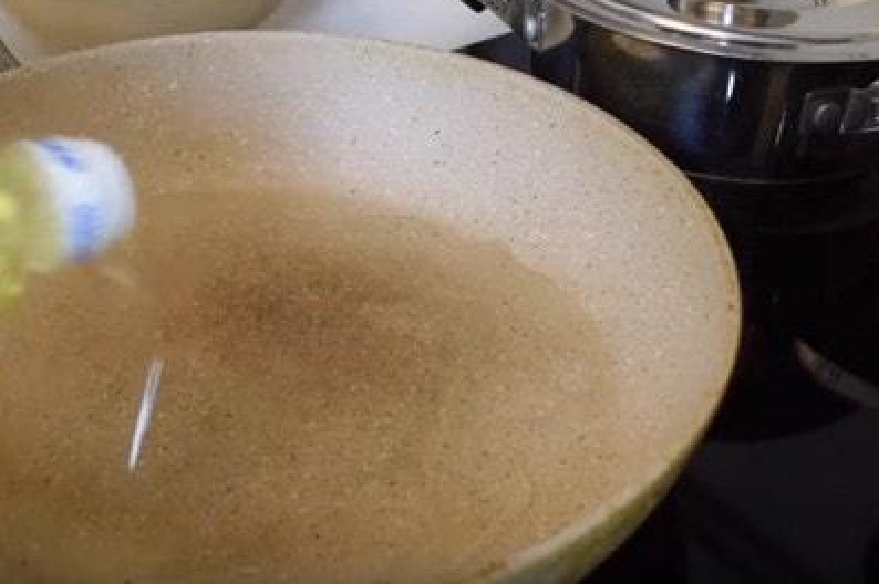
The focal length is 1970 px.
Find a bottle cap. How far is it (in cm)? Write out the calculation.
Location: (85, 191)
Opposite edges: (60, 138), (109, 244)
Size in pixels = sqrt((109 - 60)**2 + (244 - 138)**2) = 117 px
True size ~ 3.5 cm
Depth = focal length * true size / size in pixels = 1970 * 3.5 / 117 = 58.9 cm
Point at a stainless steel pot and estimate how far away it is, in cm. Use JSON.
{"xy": [751, 7], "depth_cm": 78.0}
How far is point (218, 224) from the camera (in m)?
0.802
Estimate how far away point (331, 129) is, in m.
0.818
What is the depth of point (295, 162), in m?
0.822
